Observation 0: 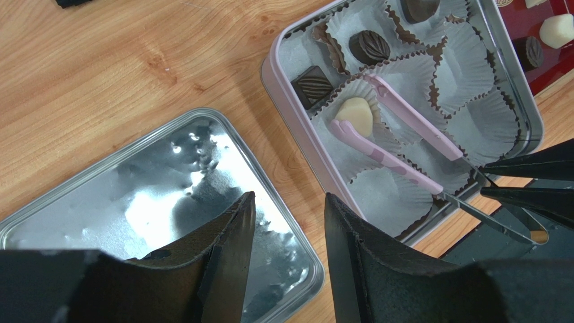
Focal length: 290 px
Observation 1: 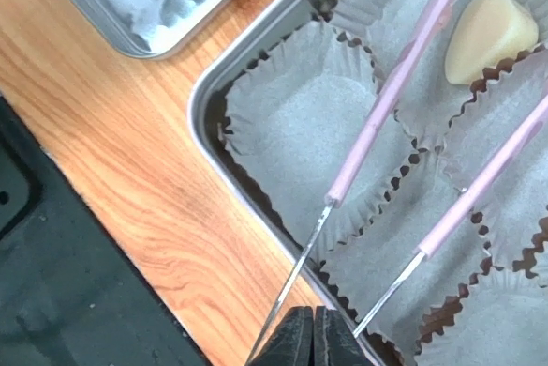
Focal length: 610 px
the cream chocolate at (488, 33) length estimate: 3.2 centimetres
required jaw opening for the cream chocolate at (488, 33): 2.3 centimetres
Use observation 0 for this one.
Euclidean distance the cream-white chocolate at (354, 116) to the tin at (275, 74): 7.4 centimetres
